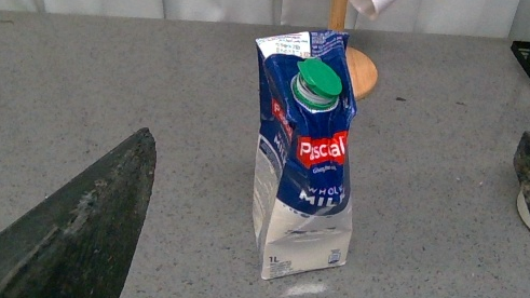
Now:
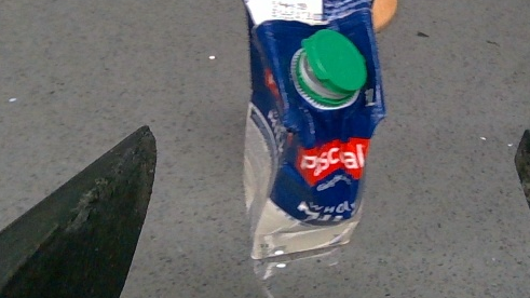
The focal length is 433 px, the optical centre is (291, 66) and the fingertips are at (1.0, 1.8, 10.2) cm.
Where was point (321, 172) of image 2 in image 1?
[315, 159]
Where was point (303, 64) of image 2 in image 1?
[299, 80]
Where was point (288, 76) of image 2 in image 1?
[289, 90]
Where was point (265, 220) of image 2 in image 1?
[273, 224]
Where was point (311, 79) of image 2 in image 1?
[304, 89]
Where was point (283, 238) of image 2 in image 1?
[288, 248]
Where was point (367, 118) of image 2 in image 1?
[345, 117]
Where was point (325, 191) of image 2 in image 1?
[318, 174]
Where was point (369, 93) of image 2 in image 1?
[345, 100]
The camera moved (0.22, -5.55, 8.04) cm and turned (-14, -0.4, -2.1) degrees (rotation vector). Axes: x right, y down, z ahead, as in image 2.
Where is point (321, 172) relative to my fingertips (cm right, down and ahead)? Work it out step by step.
Same point in image 1: (315, 159)
Lens distortion: small
Without the rotation = (315, 159) rotated by (14, 0.4, 2.1) degrees = (316, 53)
Disparity in y = 53 - 172 = -119 px
Pixels from centre = 53 - 66 = -13 px
Depth = (focal length * move down - pixels from centre * move ahead) / disparity = (433 * (-5.55) - (-13) * 8.04) / (-119) = (-2403.15 - (-104.52)) / (-119) = -2298.63 / (-119) = 19.3 cm
Right of the camera = (x - centre x) * depth / focal length = (321 - 291) * 19.3 / 433 = 1.3 cm
Down from the camera = (y - centre y) * depth / focal length = (172 - 66) * 19.3 / 433 = 4.7 cm
From the fingertips = (right, down, depth) - fingertips = (1.3, 4.7, 19.3) - (1.0, 1.8, 10.2) = (0.3, 2.9, 9.1) cm
Is that point where the fingertips would close? no
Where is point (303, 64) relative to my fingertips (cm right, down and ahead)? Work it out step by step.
Same point in image 1: (299, 80)
Lens distortion: small
Without the rotation = (299, 80) rotated by (14, 0.4, 2.1) degrees = (304, -27)
Disparity in y = -27 - 64 = -91 px
Pixels from centre = -27 - 66 = -93 px
Depth = (focal length * move down - pixels from centre * move ahead) / disparity = (433 * (-5.55) - (-93) * 8.04) / (-91) = (-2403.15 - (-747.72)) / (-91) = -1655.43 / (-91) = 18.2 cm
Right of the camera = (x - centre x) * depth / focal length = (303 - 291) * 18.2 / 433 = 0.5 cm
Down from the camera = (y - centre y) * depth / focal length = (64 - 66) * 18.2 / 433 = -0.1 cm
From the fingertips = (right, down, depth) - fingertips = (0.5, -0.1, 18.2) - (1.0, 1.8, 10.2) = (-0.5, -1.9, 8.0) cm
Is that point where the fingertips would close? no
